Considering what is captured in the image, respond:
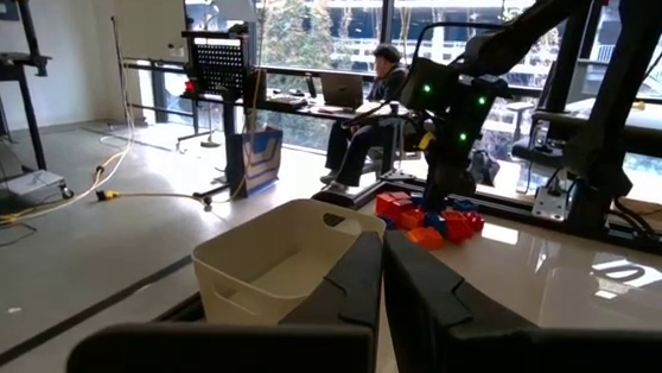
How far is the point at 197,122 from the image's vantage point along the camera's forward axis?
4.224 meters

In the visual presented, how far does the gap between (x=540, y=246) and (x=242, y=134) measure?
2.633 m

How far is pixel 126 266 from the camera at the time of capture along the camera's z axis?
202.7 centimetres

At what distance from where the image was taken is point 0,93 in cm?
374.6

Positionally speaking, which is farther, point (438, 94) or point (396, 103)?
point (396, 103)

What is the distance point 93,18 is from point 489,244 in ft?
18.174

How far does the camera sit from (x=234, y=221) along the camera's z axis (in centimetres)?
261.7

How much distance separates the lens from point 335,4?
11.494ft

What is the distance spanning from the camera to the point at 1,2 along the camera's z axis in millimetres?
2365

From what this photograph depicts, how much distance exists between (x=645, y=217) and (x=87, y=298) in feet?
6.727

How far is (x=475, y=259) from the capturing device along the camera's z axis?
54.6cm

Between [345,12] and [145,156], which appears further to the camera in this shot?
[145,156]

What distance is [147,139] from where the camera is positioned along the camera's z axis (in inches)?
171.62

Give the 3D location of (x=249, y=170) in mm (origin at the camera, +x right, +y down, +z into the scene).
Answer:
(-647, -128, 3075)

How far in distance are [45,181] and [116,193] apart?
0.493 m

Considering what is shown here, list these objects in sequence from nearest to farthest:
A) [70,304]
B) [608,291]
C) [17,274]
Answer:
1. [608,291]
2. [70,304]
3. [17,274]

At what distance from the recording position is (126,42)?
3.688 metres

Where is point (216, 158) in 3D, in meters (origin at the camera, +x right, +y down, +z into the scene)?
(-1.134, -0.277, 3.823)

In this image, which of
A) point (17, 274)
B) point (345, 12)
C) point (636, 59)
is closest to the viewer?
point (636, 59)

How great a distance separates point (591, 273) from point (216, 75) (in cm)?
239.6

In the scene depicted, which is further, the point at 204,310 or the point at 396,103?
the point at 396,103

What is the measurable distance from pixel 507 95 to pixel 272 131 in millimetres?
2862

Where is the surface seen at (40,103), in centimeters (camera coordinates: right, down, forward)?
(-332.7, -94.6, 440.2)
